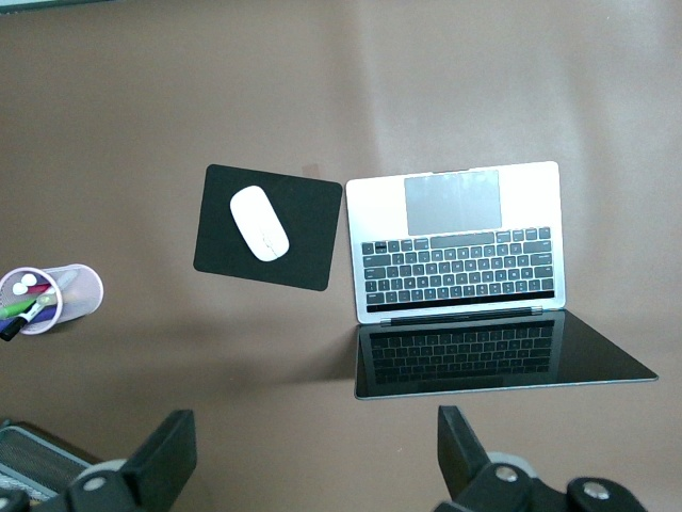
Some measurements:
Can you estimate how wide the keyboard near (488, 266) actually is?
10.0 cm or so.
How about the silver-grey laptop near (455, 244), does it exceed 30 cm across?
No.
Please compute the straight-line distance between the keyboard near (488, 266) and the silver-grey laptop near (455, 244).
That's roughly 5.7 cm.
Estimate depth: the keyboard near (488, 266).
59.3 cm or so.
Where along the depth axis is the silver-grey laptop near (455, 244), counting from the camera?
Estimated at 59.4 cm.
